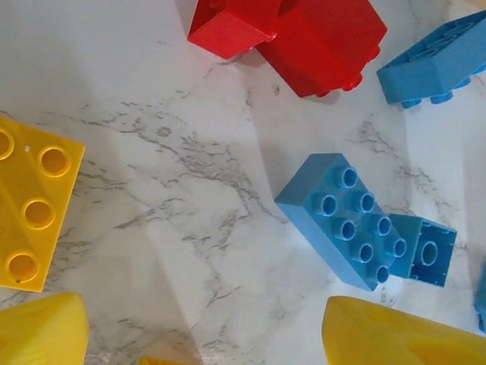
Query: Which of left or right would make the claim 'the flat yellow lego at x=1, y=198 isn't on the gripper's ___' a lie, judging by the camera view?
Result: Left.
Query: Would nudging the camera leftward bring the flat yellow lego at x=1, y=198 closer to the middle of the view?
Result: Yes.
